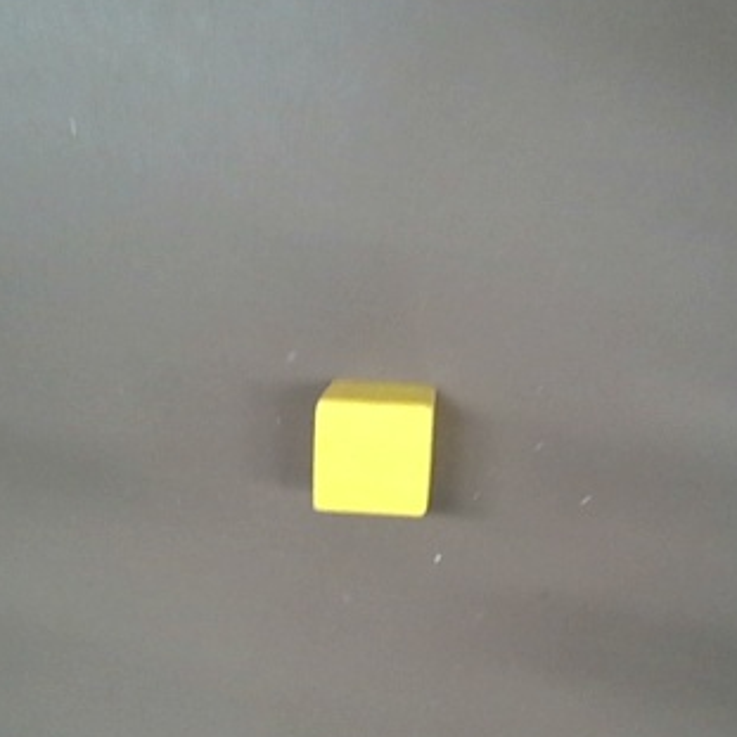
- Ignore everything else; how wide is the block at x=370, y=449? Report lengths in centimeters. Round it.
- It's about 5 centimetres across.
